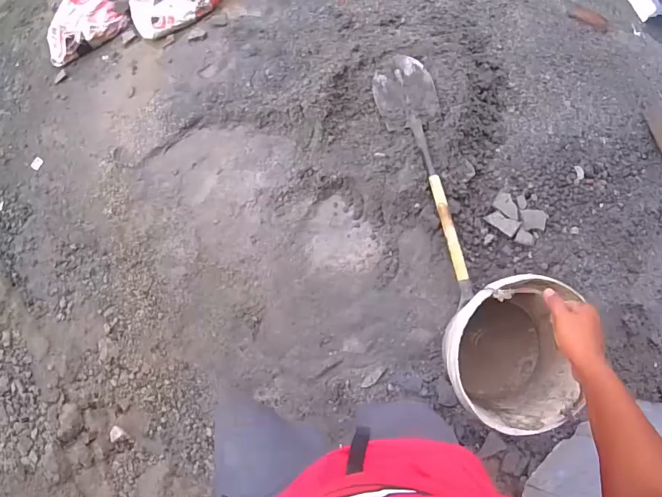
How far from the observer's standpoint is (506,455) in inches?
48.29

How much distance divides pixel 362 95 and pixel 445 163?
1.298 ft

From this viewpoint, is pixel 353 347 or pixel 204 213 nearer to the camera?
pixel 353 347

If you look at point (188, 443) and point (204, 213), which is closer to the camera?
point (188, 443)

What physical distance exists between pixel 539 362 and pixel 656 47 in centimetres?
167.9

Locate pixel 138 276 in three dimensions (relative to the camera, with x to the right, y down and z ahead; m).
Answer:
(-0.675, 0.097, 1.499)

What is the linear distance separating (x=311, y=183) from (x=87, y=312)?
927mm

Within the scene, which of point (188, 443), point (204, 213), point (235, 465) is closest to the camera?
point (235, 465)

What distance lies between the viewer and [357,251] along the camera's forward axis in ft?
5.18

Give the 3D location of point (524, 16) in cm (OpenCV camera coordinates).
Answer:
(82.6, -100.7, 165.3)

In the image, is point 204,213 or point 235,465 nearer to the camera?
point 235,465

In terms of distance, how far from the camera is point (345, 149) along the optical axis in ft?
5.20

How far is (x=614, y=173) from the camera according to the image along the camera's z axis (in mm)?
1520

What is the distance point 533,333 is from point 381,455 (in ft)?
2.19

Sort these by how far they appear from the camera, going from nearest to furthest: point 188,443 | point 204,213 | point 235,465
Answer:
point 235,465
point 188,443
point 204,213

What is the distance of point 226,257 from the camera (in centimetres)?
154.9

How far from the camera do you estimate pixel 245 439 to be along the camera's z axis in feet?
2.20

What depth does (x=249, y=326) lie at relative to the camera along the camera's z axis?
147.0 cm

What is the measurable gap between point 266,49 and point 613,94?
146.6 centimetres

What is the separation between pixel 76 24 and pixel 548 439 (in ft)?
7.93

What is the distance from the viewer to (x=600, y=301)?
1.37m

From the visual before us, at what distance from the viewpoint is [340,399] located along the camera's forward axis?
136.7cm

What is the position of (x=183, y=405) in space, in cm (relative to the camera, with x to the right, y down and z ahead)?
(-48.3, 50.6, 136.5)
